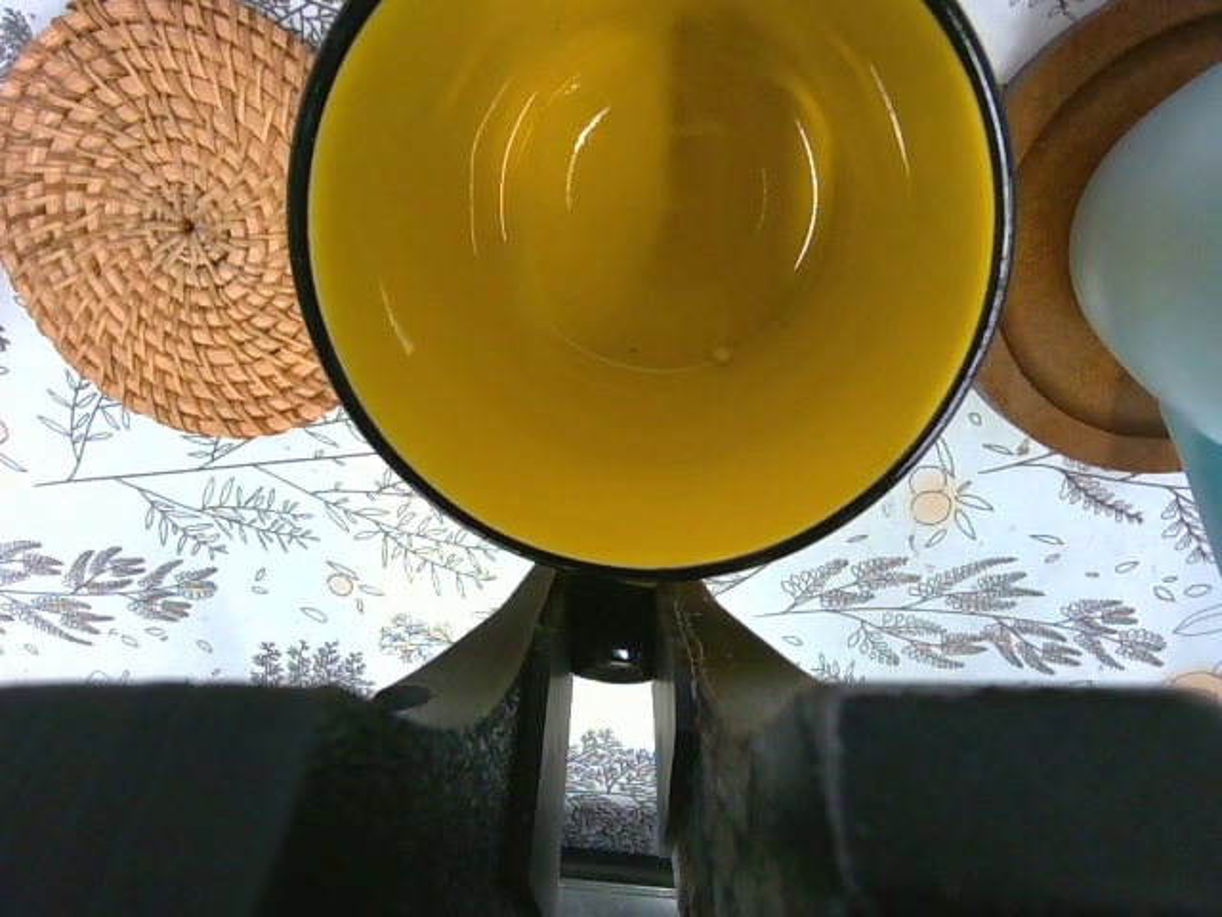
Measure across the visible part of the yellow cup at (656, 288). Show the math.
Physical span: about 8.8 cm
Endpoints: (298, 288), (1003, 288)
Apparent span = 1003 - 298 = 705 px
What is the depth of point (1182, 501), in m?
0.195
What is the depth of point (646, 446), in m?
0.135
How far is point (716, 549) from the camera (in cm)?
10.6
